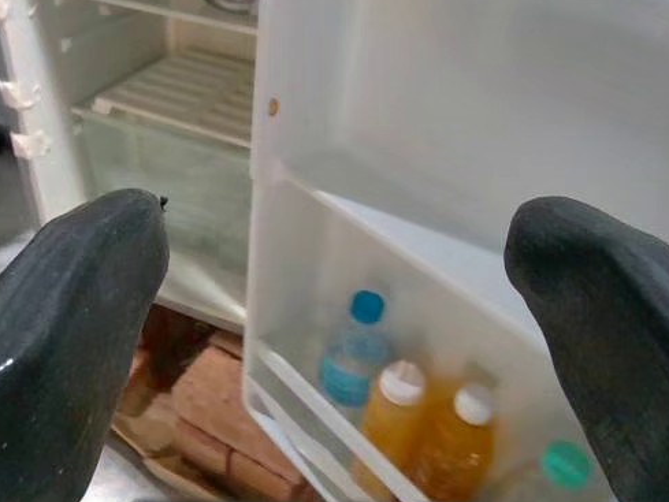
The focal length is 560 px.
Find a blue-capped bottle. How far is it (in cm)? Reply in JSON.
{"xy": [359, 353], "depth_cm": 55.1}
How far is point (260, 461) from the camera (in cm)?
78.5
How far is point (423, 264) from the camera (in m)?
0.408
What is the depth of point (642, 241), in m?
0.076
